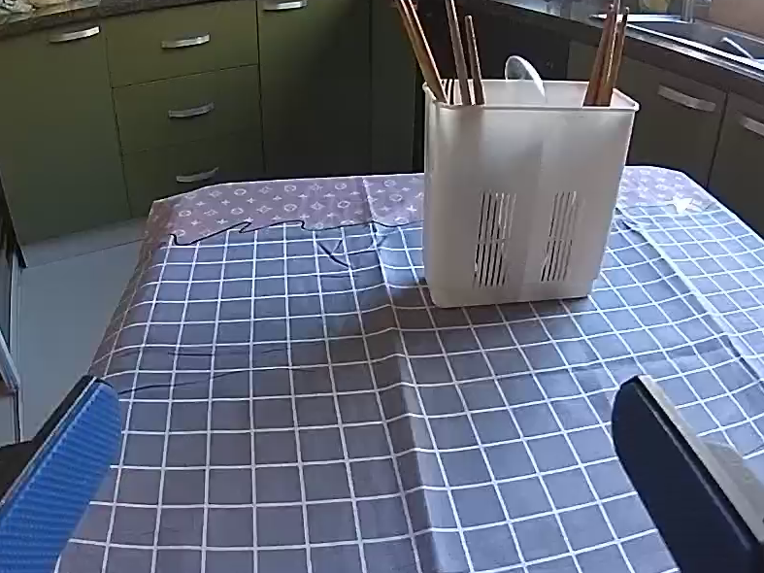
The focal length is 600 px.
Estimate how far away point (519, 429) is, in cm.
33.6
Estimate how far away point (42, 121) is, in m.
1.584
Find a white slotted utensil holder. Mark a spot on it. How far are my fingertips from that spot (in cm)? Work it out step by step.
Where the fingertips would meet: at (363, 374), depth ≈ 13.1 cm
White slotted utensil holder: at (523, 171), depth ≈ 38.8 cm
Forward = object depth - fingertip depth = 38.8 - 13.1 = 25.7 cm
Right of the fingertips ≈ 10.6 cm
Down from the fingertips ≈ -6.6 cm
Straight-line distance = √(forward² + right² + down²) = √(25.7² + 10.6² + (-6.6)²) = 28.6 cm
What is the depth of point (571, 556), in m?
0.254
